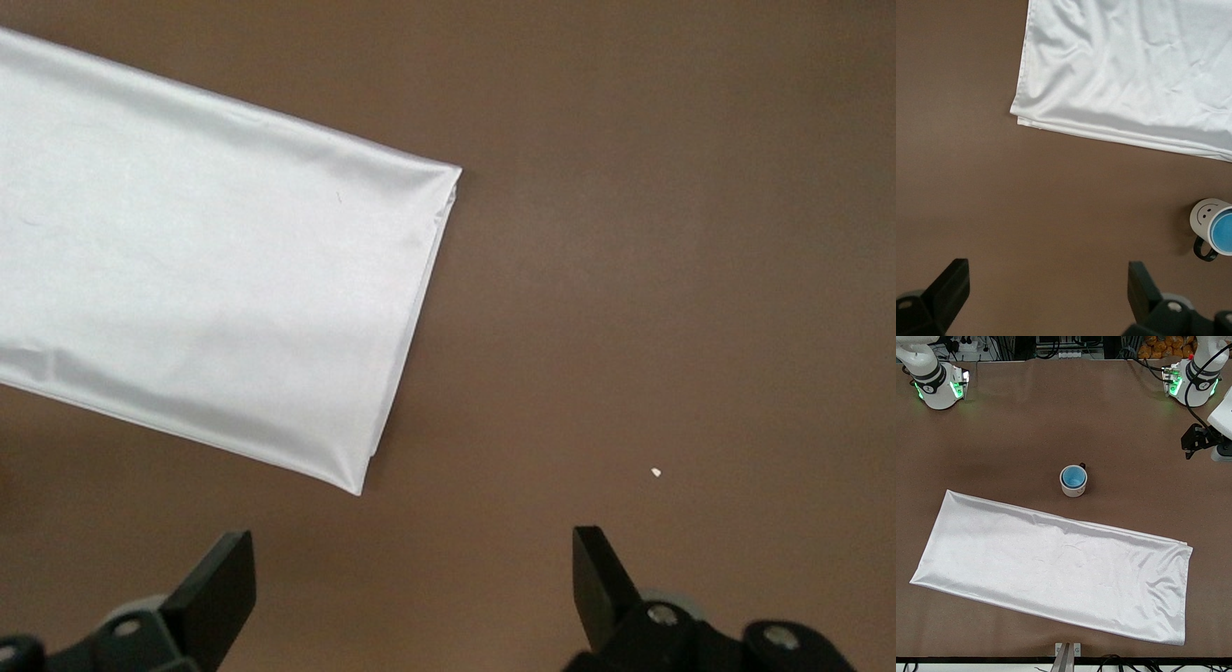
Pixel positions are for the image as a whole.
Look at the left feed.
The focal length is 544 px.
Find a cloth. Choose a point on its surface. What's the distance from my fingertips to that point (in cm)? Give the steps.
Where the fingertips would meet: at (415, 535), depth: about 16.4 cm
Cloth: at (196, 323), depth: about 55.8 cm
Forward = object depth - fingertip depth = 55.8 - 16.4 = 39.4 cm
Right of the fingertips: about -25.3 cm
Down from the fingertips: about -7.6 cm
Distance = sqrt(forward^2 + right^2 + down^2) = sqrt(39.4^2 + (-25.3)^2 + (-7.6)^2) = 47.4 cm
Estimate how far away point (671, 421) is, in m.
0.570
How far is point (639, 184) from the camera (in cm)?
54.9
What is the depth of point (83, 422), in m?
0.569
